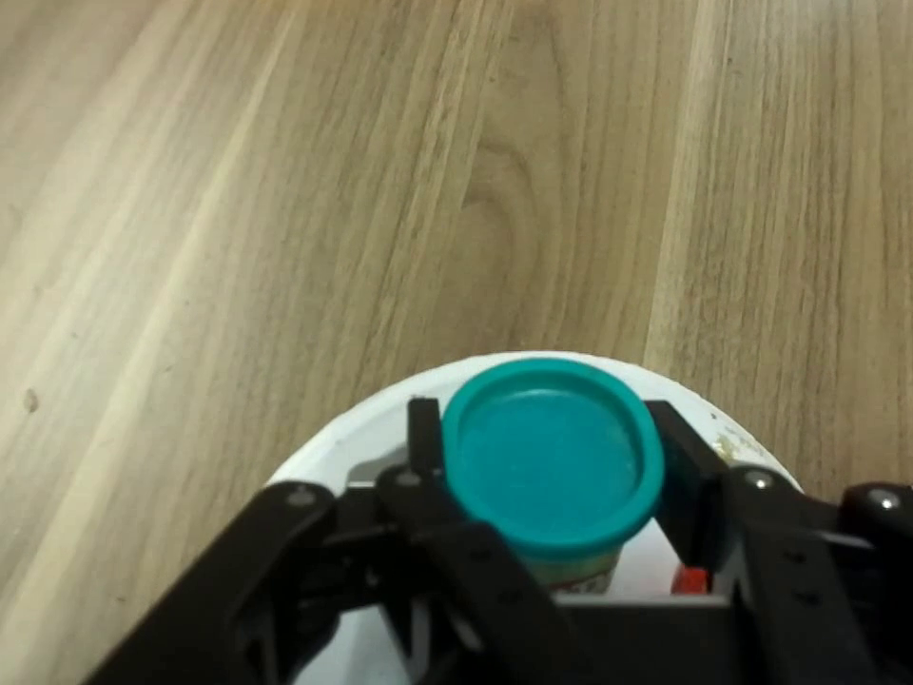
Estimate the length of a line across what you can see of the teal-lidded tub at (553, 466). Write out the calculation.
Physical size: about 4.7 cm
Edges: (472, 377), (636, 533)
Apparent size = sqrt((636 - 472)^2 + (533 - 377)^2) = 226 px
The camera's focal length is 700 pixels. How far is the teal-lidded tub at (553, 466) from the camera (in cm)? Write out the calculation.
Depth = focal length * physical size / apparent size = 700 * 4.7 / 226 = 14.6 cm
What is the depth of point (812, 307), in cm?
27.0
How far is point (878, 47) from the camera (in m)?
0.324
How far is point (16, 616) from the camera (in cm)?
17.7
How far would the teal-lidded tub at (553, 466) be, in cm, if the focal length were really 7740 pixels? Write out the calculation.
Depth = focal length * physical size / apparent size = 7740 * 4.7 / 226 = 161.0 cm
